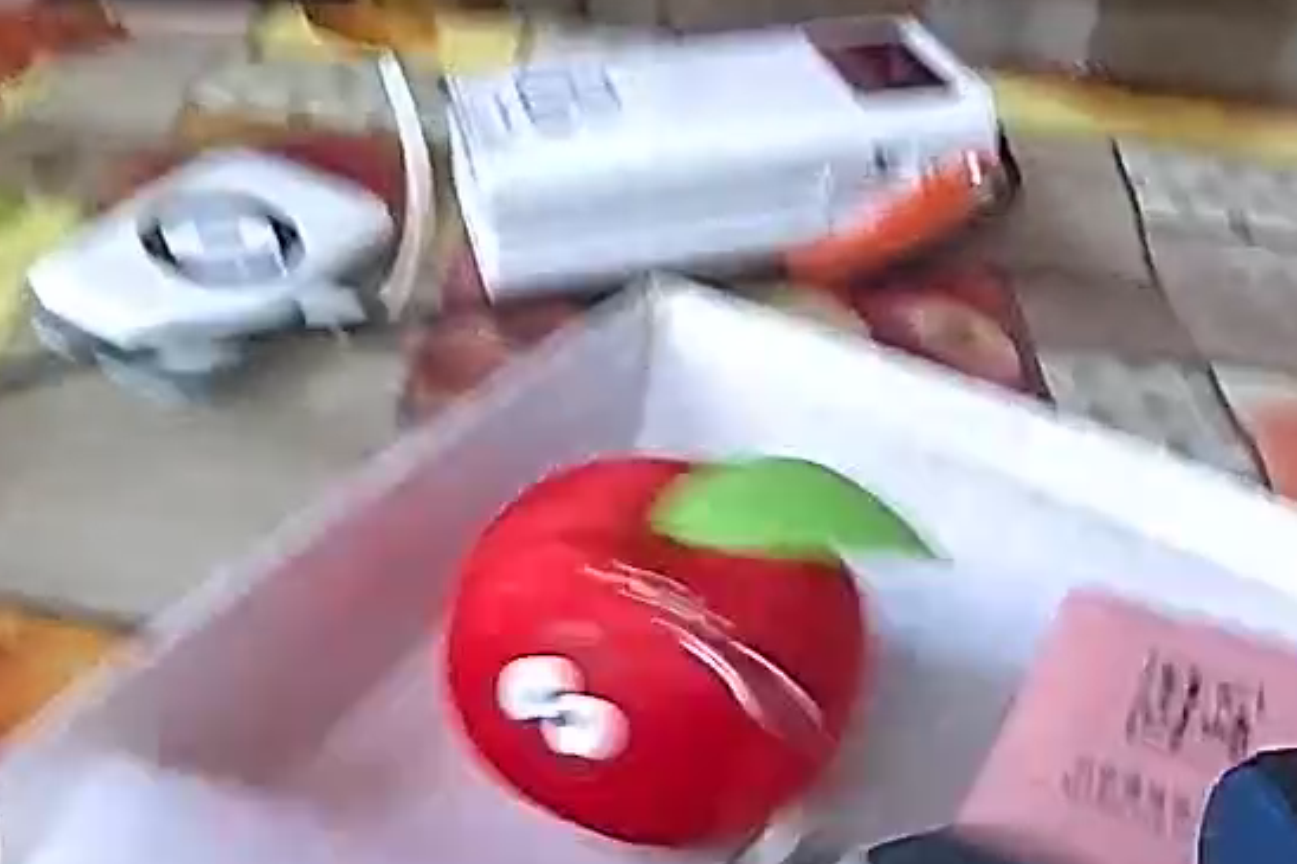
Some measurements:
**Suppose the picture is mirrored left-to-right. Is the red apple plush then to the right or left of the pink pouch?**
right

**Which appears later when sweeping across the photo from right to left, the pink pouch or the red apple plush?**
the red apple plush

